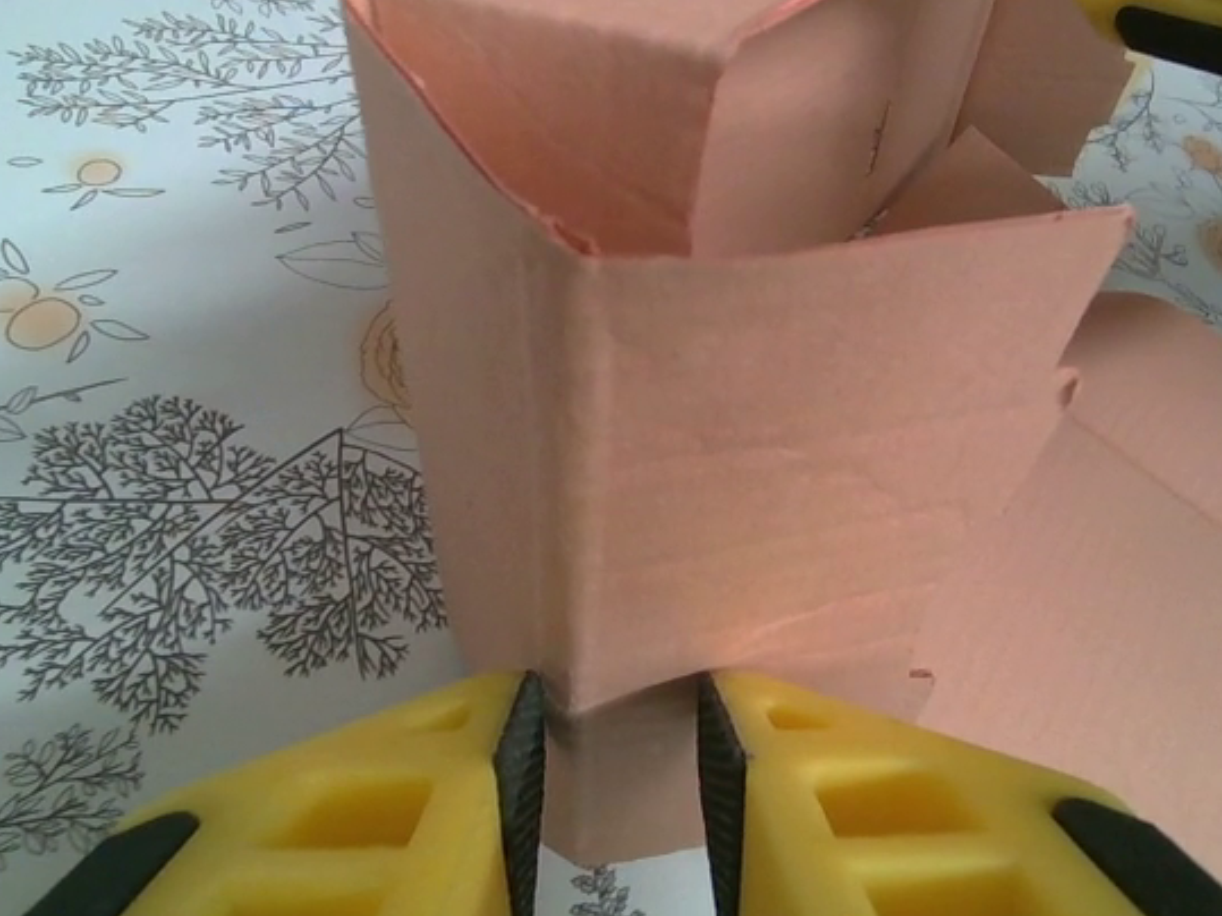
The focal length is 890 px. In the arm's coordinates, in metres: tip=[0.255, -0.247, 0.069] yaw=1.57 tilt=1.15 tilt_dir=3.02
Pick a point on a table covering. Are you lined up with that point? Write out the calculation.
Table covering: pixel (123, 298)
Going straight down, the gripper lands at: (625, 712)
Error right in the picture: about -0.087 m
Error up in the picture: about 0.092 m
Picture right, in the arm's axes = (cos(yaw), sin(yaw)) = (cos(1.57), sin(1.57)) = (0.001, 1.000)
Picture up, in the arm's axes = (-sin(yaw), cos(yaw)) = (-1.000, 0.001)
Move = error right * picture right + error up * picture up = -0.087 * (0.001, 1.000) + 0.092 * (-1.000, 0.001) = (-0.092, -0.087) m
Goal = tip + move = (0.255, -0.247) + (-0.092, -0.087) = (0.163, -0.334) m
Distance to move = sqrt((-0.092)^2 + (-0.087)^2) = 0.127 m
Lined up (within 0.02 m)? 0.127 >= 0.02, so no
